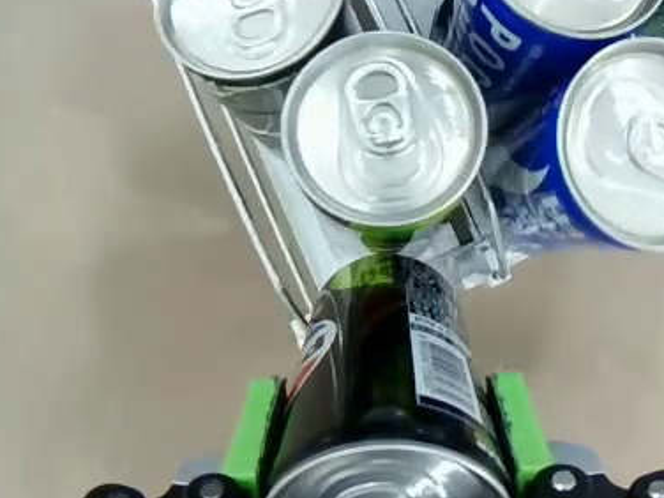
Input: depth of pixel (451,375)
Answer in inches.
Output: 5.1 in.
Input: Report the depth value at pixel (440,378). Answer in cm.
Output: 12.7 cm.
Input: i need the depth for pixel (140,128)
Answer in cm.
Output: 29.4 cm.
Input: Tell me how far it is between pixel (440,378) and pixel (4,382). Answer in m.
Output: 0.266 m.
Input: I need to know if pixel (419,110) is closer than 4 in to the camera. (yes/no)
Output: No.
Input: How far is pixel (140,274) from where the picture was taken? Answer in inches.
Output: 11.6 in.
